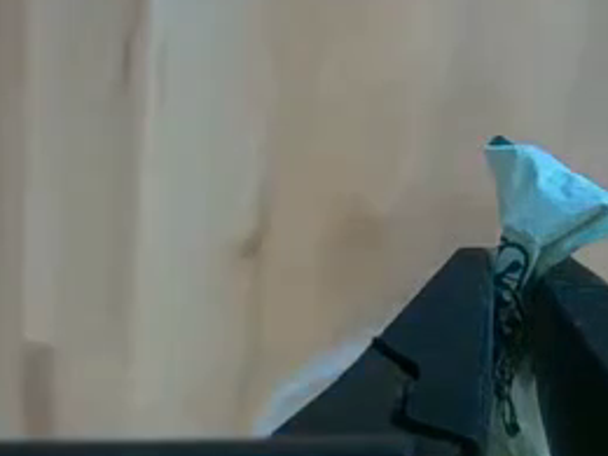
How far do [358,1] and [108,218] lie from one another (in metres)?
0.118

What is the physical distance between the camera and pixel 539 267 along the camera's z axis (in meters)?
0.099

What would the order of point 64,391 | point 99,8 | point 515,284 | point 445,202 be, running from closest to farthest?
point 515,284, point 445,202, point 99,8, point 64,391

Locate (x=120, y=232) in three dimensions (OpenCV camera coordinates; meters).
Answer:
(-0.063, 0.001, 0.287)

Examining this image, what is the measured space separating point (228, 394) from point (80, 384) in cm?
5.7

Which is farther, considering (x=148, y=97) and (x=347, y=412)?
(x=148, y=97)

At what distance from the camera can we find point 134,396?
30.1 centimetres

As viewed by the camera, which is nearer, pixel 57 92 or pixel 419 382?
pixel 419 382

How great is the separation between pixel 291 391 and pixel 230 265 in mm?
48

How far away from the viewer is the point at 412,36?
239 mm

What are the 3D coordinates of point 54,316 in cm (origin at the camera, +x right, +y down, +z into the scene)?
(-8.8, 3.1, 30.3)

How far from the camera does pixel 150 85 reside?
27.0cm

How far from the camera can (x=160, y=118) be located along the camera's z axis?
10.71 inches

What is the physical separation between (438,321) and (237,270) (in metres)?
0.199

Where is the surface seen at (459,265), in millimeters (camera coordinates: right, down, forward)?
(20, 5, 99)

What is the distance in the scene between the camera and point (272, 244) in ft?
0.888

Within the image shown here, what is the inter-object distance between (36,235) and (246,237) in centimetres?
7.9

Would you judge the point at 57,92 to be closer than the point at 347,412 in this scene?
No

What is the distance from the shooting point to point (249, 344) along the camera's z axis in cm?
28.2

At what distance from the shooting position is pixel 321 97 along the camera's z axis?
253 mm

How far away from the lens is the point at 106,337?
0.299 metres

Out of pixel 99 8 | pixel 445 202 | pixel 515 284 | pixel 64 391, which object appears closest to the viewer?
pixel 515 284
